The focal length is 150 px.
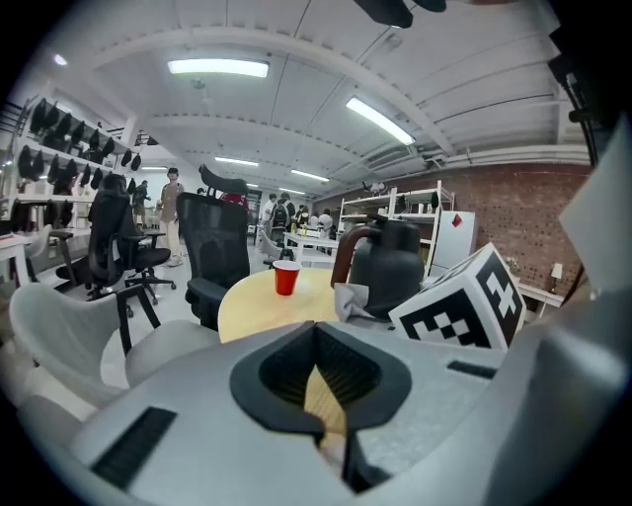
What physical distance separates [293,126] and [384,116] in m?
1.860

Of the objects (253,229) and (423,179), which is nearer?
(423,179)

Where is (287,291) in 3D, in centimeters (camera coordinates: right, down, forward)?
(-6.8, 10.9, 36.7)

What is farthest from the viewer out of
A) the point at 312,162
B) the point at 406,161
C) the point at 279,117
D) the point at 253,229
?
the point at 253,229

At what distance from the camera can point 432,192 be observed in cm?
206.6

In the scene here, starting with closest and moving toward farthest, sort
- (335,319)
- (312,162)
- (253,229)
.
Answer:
1. (335,319)
2. (312,162)
3. (253,229)

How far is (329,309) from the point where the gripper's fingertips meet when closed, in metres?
0.245

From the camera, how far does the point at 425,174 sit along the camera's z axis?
2.718 m

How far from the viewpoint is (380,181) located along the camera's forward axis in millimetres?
3979

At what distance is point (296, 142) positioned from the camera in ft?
9.971

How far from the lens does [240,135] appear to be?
2.868 metres

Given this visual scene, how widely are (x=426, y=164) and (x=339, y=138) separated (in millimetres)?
1958

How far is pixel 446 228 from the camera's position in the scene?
6.067ft

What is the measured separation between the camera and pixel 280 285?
360 mm

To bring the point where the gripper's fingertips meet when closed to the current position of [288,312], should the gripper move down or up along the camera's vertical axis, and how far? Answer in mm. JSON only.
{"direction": "down", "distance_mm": 83}

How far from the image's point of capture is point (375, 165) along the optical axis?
3262 mm

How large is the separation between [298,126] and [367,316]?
137.10 inches

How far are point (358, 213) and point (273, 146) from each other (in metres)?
3.084

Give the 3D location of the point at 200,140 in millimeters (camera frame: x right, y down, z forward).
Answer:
(-3019, -2858, 2871)

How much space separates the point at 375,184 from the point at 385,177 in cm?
69.2

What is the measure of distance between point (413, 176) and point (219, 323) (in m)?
4.181

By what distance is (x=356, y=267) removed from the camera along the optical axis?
257 mm

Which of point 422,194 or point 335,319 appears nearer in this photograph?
point 335,319

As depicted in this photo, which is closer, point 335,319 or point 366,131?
point 335,319

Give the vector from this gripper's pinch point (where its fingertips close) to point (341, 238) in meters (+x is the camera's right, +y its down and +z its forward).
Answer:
(0.033, -0.068, 0.117)

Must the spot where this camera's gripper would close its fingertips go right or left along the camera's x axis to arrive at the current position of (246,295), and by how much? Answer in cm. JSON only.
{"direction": "left", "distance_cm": 17.2}

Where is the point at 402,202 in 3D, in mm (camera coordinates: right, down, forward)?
(1753, -921, 2662)
